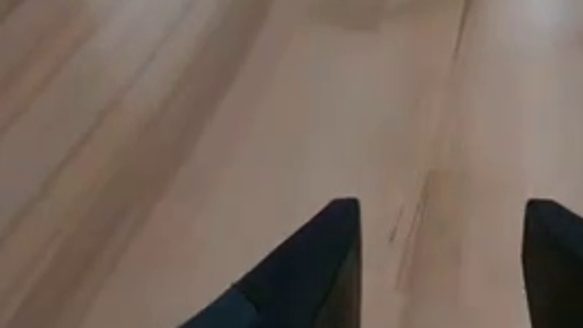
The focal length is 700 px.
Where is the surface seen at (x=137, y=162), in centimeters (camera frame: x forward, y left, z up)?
(33.8, 7.1, 0.1)

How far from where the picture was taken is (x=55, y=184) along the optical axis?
33.1cm

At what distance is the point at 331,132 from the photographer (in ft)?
1.150

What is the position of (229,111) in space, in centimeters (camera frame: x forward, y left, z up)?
(36.4, 3.0, 2.7)

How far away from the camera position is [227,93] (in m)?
0.374

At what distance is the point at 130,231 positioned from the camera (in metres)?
0.310

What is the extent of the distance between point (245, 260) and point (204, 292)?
21 millimetres

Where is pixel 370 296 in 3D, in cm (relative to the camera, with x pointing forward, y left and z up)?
(28.2, -3.2, -5.3)

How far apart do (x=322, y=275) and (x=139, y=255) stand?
0.231m

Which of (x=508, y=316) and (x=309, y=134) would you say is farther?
(x=309, y=134)

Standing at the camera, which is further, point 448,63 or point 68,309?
point 448,63

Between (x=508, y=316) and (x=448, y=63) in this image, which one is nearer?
(x=508, y=316)

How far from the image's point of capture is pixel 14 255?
11.92 inches

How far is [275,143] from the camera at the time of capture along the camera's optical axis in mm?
346

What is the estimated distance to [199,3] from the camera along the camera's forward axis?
437 mm

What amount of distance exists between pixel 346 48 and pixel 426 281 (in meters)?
0.165

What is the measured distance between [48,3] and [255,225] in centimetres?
22.0

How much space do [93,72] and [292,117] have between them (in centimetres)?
11.2

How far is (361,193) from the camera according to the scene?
0.321 m

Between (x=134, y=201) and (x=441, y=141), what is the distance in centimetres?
14.8

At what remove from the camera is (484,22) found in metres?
0.419
